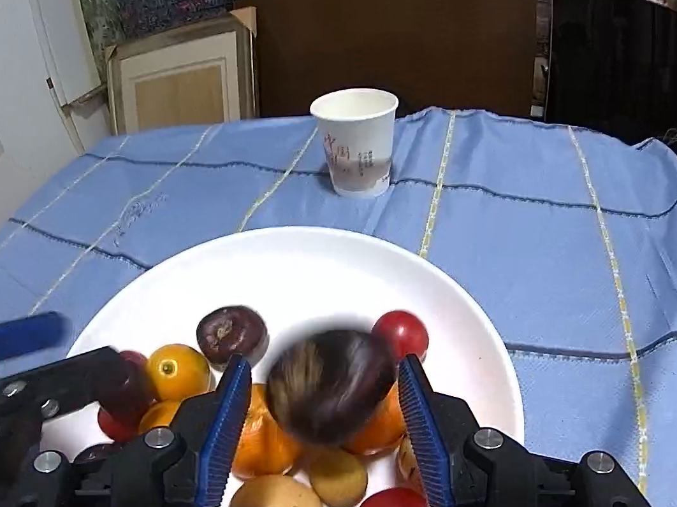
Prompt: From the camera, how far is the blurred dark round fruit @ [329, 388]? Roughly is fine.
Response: Looks like 11 cm.

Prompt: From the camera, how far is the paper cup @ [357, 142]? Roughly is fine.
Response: Looks like 30 cm.

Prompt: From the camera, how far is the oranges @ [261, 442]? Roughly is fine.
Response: Looks like 15 cm.

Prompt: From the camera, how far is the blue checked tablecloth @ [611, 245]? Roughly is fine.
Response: Looks like 26 cm.

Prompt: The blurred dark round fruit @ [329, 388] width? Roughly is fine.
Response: Around 3 cm across.

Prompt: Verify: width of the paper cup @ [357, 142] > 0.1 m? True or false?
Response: false

